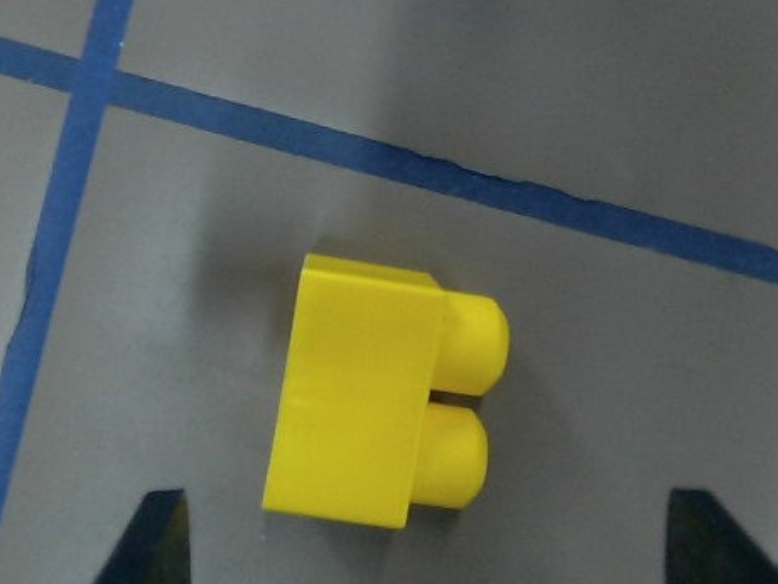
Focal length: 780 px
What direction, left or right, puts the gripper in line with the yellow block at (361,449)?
left
